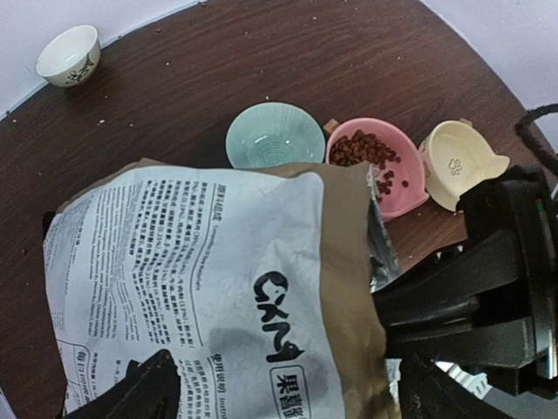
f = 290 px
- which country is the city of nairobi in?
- kenya
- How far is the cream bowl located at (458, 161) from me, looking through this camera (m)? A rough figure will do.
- 0.37 meters
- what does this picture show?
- a black robot gripper is at a large printed bag on a dark wooden table, with several small bowls behind it.
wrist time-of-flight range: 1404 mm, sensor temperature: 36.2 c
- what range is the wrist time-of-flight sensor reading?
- 1404 mm
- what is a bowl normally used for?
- holding food or liquids
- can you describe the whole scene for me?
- a big brown and white bag covered in printed text fills the front of a dark wood table, with black gripper parts around it. behind it are pale green, pink and cream bowls, and the pink one has small brown pellets in it. another small white bowl sits off by itself near the far edge of the table.
